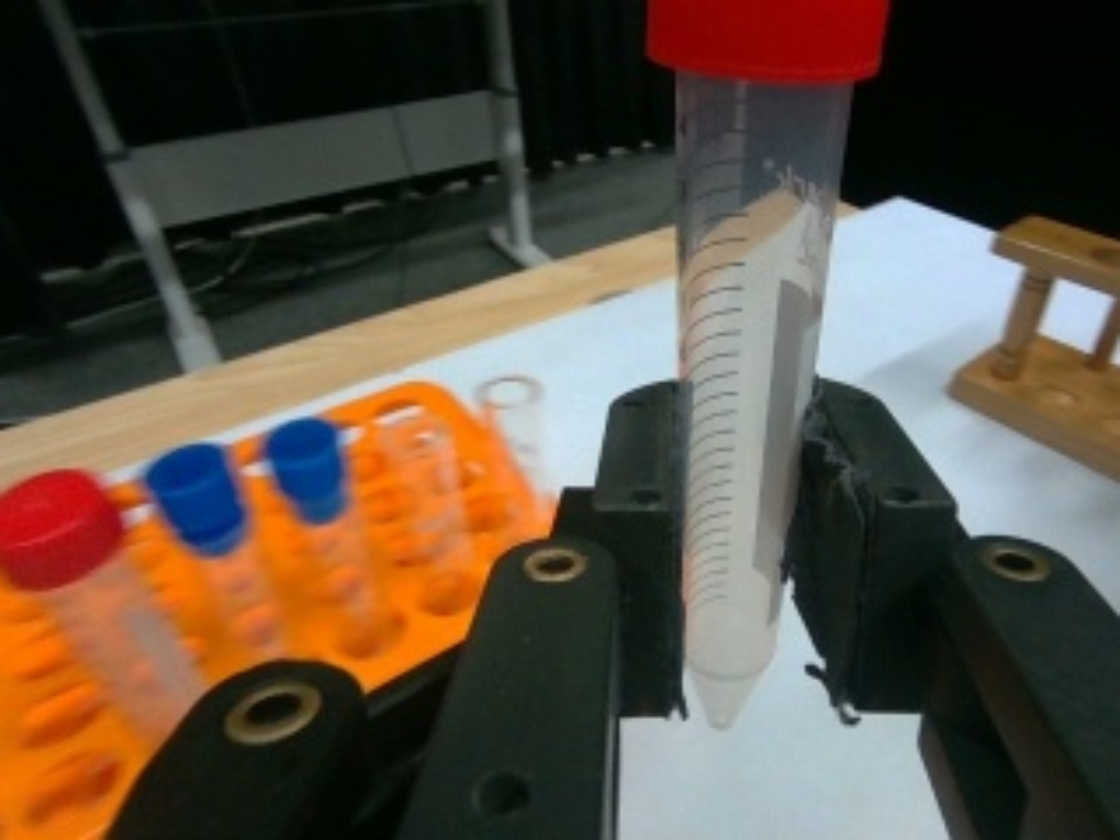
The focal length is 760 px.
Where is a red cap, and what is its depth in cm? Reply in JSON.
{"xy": [743, 40], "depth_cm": 6.0}
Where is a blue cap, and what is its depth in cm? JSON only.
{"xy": [306, 456], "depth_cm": 15.5}
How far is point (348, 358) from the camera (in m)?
0.427
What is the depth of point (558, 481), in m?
0.319
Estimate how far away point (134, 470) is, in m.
0.334
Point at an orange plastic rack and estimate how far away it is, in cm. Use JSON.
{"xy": [36, 754], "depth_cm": 17.3}
